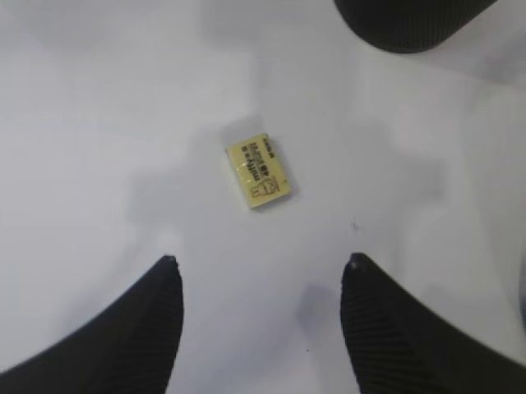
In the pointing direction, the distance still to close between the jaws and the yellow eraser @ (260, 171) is 80 millimeters.
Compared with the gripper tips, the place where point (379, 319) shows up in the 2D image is lower.
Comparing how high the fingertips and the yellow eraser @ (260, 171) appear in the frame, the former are lower.
